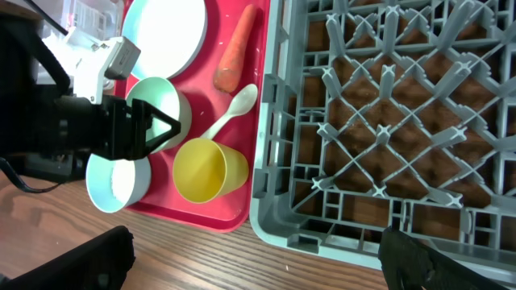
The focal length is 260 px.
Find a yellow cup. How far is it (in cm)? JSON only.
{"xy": [210, 170], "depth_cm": 35.9}
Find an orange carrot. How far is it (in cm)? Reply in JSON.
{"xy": [228, 72], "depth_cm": 35.8}
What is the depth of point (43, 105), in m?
0.228
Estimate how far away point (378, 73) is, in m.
0.303
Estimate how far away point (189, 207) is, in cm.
40.6
